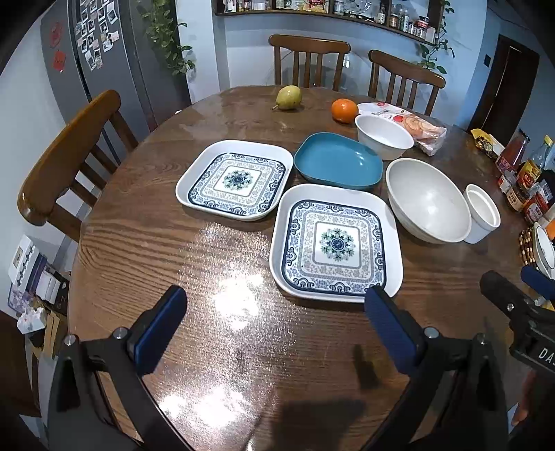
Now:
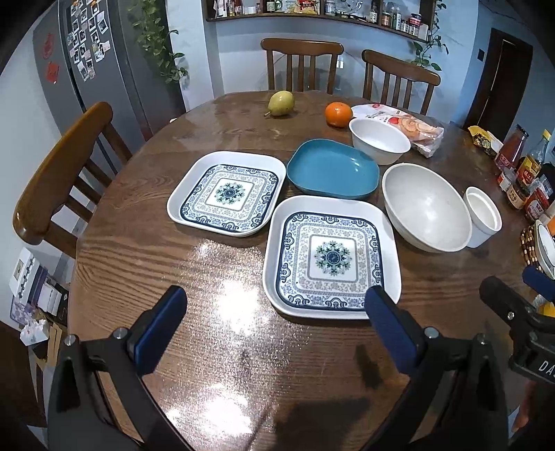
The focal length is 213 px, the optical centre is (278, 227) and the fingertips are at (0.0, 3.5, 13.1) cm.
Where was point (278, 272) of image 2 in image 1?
[284, 255]
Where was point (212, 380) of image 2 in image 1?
[214, 361]
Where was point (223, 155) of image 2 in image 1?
[231, 144]
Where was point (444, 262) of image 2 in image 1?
[445, 255]
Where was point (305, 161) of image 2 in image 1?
[311, 153]
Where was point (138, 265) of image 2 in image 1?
[144, 247]
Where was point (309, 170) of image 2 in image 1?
[315, 162]
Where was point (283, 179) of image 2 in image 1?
[290, 168]
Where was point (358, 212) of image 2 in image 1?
[362, 202]
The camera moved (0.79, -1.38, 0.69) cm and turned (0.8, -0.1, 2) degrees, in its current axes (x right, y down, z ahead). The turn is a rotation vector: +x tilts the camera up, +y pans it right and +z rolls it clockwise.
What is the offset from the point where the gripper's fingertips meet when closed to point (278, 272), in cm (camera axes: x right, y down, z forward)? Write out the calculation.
In image 1: (284, 255)
Lens distortion: small
Without the rotation = (284, 255) rotated by (-0.8, 0.1, -2) degrees = (285, 258)
Shift in y = 258 - 272 = -14 px
Pixels from centre = 258 - 227 = 31 px
Depth = (focal length * move down - pixels from centre * move ahead) / shift = (213 * (-1.38) - 31 * 0.69) / (-14) = (-293.94 - 21.39) / (-14) = -315.33 / (-14) = 22.5 cm
Right of the camera = (x - centre x) * depth / focal length = (278 - 278) * 22.5 / 213 = 0.0 cm
Down from the camera = (y - centre y) * depth / focal length = (272 - 227) * 22.5 / 213 = 4.8 cm
Offset = (right, down, depth) - fingertips = (0.0, 4.8, 22.5) - (0.0, 3.5, 13.1) = (0.0, 1.3, 9.4) cm
Between the fingers? no
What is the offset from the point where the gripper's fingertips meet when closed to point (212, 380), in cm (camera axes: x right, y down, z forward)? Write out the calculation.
In image 1: (214, 361)
Lens distortion: too large to triangulate
Estimated depth ~ 16.0 cm
Right of the camera ~ -6.5 cm
Down from the camera ~ 14.9 cm
Offset = (right, down, depth) - fingertips = (-6.5, 14.9, 16.0) - (0.0, 3.5, 13.1) = (-6.5, 11.4, 2.9) cm
Between the fingers? no
